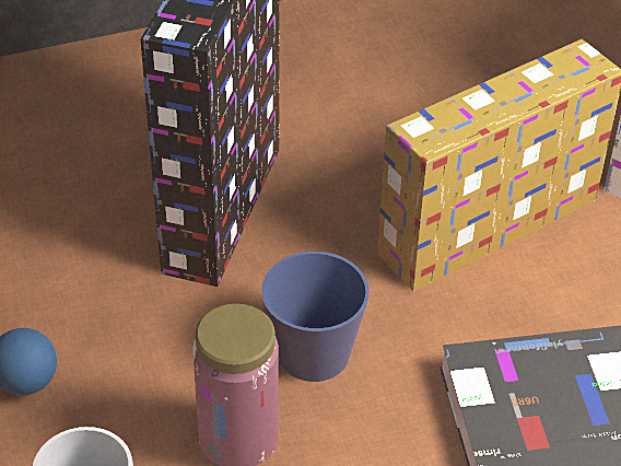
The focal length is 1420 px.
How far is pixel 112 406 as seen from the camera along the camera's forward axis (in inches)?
46.76

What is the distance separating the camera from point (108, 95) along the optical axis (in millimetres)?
1469

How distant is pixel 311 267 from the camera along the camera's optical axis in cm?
121.1

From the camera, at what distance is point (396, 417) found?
1185 mm

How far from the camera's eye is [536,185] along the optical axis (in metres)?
1.290

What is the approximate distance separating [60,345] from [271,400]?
0.764ft

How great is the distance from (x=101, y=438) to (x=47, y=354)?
0.444ft

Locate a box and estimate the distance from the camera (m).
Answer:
[211,114], 1.141 m

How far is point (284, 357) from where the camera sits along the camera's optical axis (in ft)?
3.924

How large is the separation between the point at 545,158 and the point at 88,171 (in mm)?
443

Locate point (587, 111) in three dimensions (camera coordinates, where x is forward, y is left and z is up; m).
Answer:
(1.262, -0.245, 0.108)

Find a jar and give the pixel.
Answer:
(236, 385)

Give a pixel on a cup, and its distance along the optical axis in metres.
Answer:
(315, 304), 1.235 metres

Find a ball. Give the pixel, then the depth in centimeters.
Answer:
(22, 361), 115.6 centimeters

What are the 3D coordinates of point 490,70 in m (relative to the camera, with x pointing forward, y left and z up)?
(1.506, -0.190, 0.172)

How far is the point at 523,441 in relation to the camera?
1.134 meters

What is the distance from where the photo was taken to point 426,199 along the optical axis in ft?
3.950
